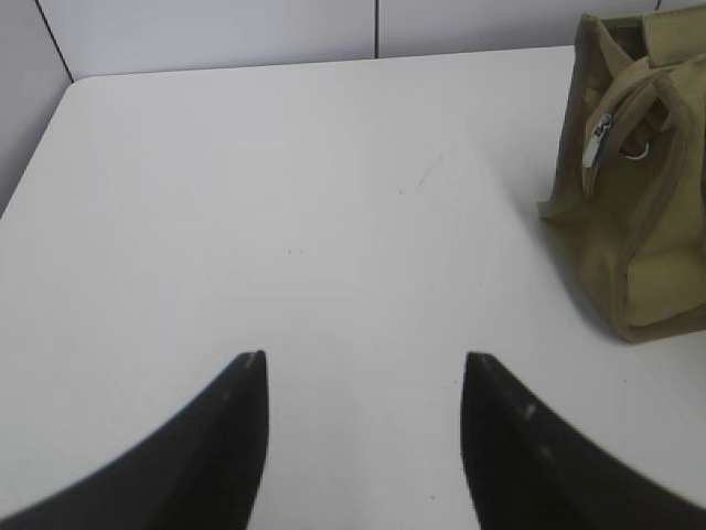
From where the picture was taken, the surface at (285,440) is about 13.9 inches away.
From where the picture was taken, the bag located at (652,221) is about 13.3 inches away.
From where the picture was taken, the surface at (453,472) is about 13.3 inches away.
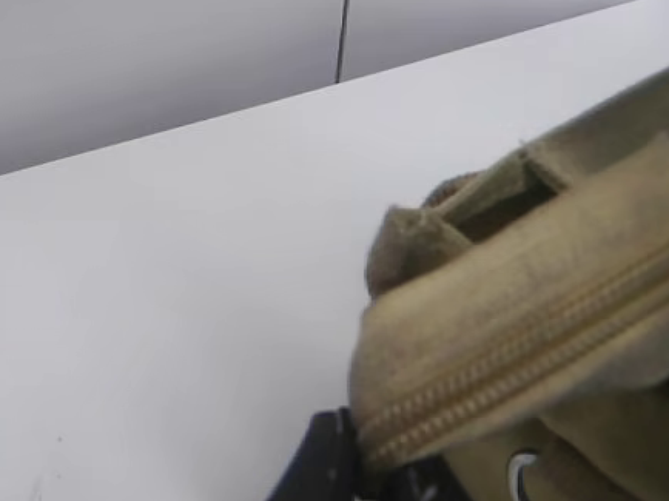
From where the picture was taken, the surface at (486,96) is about 22.0 inches away.
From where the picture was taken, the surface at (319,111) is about 20.3 inches away.
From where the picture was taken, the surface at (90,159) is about 17.6 inches away.
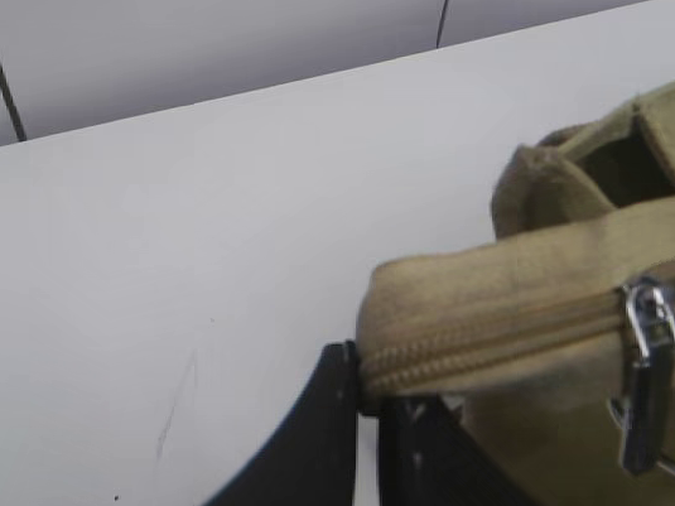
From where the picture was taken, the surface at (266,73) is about 19.9 inches away.
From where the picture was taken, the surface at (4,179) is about 14.8 inches away.
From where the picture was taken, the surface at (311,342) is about 12.4 inches away.
